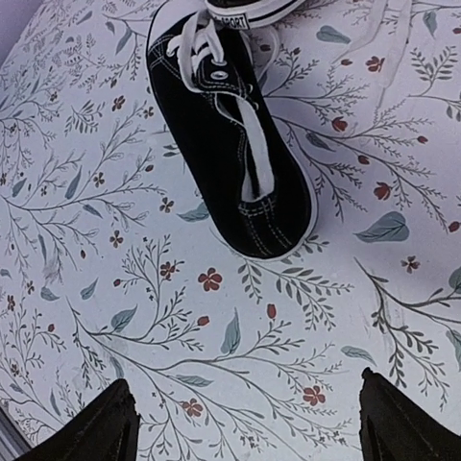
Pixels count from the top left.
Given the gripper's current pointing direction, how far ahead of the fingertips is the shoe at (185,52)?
171 mm

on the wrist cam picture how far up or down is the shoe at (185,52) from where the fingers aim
Up: 111 mm

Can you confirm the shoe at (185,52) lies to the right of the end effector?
No

